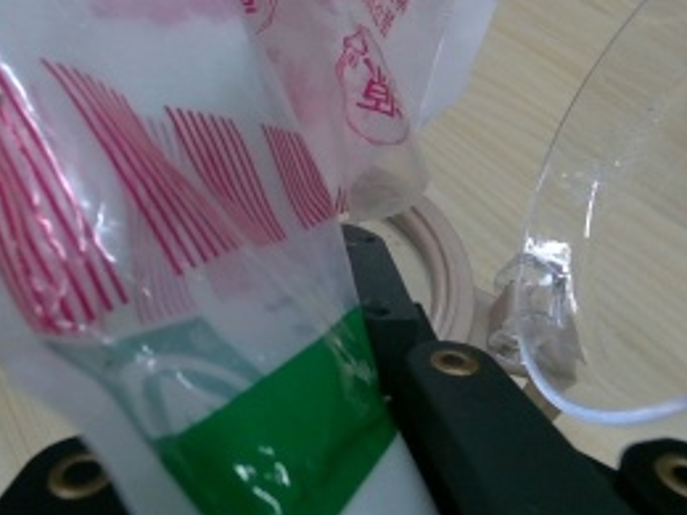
Please tell me the depth of the point at 535,336 as seen from the camera.
127 mm

Distance from the point at 476,236 to the point at 432,194?
30 mm

distance from camera to the point at 561,209?
128 mm

Checking: how far is the point at 476,236 from my camera right now?
271 mm

what depth is the point at 585,265 at
130 mm

Which of the two, the point at 11,421 or the point at 432,194, is further from the camera?
the point at 432,194

Tell me the distance from the camera to the point at 558,360.
130 mm

